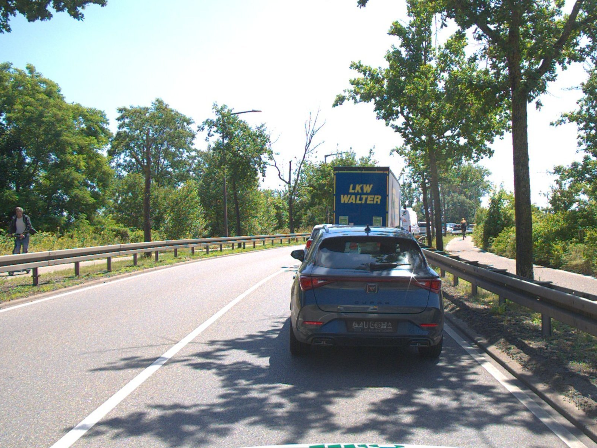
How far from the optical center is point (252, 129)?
34850mm

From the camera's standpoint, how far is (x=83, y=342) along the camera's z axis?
25.0 ft

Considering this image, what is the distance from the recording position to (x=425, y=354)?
5.90 metres

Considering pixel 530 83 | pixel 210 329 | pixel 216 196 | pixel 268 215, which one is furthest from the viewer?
pixel 268 215

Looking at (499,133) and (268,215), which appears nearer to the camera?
(499,133)

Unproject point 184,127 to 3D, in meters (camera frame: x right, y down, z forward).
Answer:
(-11.23, -9.07, 60.22)

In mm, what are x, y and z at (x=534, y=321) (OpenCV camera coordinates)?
(3303, 1304, 8309)

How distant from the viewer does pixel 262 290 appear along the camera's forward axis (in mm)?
13293

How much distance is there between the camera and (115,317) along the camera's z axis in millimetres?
9742

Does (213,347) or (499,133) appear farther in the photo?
(499,133)

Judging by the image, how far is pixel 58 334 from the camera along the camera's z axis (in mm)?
8225

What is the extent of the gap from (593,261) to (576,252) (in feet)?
4.90

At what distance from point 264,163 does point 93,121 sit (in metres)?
12.6

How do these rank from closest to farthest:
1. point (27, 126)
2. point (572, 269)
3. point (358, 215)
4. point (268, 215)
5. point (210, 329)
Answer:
point (210, 329) < point (572, 269) < point (358, 215) < point (27, 126) < point (268, 215)

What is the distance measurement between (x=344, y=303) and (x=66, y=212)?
34867mm

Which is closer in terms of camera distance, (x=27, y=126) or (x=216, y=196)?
(x=27, y=126)

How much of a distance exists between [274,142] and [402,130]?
2193 cm

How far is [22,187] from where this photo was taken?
3726 centimetres

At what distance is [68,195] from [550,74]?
3428cm

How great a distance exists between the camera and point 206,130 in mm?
34790

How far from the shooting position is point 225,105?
34.6 meters

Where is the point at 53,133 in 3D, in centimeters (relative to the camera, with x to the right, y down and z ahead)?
(-1440, -506, 3603)

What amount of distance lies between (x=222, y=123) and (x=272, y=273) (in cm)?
1839
